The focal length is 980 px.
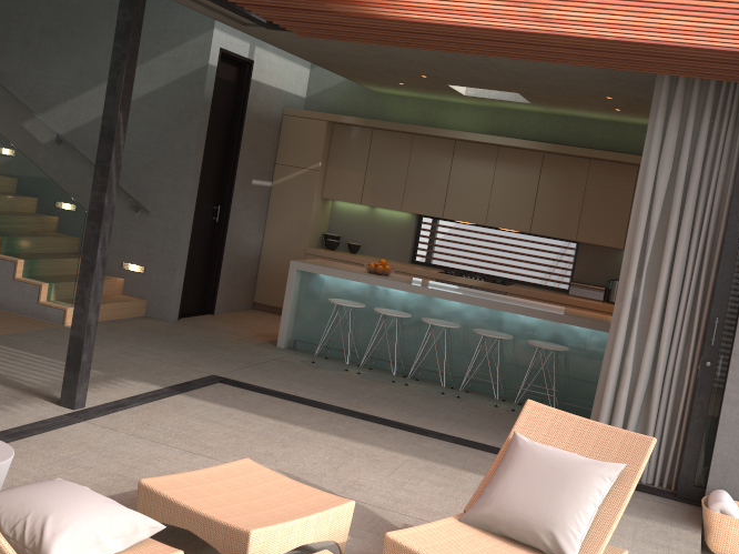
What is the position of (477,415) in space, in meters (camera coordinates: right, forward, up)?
(0.91, 8.44, -1.17)

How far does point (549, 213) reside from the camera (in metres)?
11.3

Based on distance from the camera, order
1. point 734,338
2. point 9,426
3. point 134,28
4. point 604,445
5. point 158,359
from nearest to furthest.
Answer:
1. point 604,445
2. point 9,426
3. point 134,28
4. point 734,338
5. point 158,359

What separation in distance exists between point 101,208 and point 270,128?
5.76 m

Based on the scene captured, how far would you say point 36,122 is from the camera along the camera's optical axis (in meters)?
10.9

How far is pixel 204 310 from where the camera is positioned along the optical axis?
11363 mm

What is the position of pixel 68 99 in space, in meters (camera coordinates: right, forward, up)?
(-3.38, 10.75, 1.99)

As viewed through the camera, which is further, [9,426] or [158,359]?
[158,359]

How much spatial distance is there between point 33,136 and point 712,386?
7736 mm

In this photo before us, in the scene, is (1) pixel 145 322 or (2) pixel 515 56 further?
(1) pixel 145 322

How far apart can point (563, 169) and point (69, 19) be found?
5.83 meters

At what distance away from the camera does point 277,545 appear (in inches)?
169

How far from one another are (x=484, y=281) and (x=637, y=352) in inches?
167

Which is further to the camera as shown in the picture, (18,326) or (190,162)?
(190,162)

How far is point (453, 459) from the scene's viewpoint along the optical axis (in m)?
6.98

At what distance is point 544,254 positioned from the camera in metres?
11.9

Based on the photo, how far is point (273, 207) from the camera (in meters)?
12.2

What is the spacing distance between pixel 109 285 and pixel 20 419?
4.43 m

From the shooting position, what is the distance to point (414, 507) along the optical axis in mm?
5753

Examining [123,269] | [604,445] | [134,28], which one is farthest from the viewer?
[123,269]

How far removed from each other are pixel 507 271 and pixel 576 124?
6.33 ft

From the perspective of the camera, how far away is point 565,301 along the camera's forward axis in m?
11.1

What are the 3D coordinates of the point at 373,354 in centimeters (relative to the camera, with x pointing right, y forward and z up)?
(3, 933, -73)
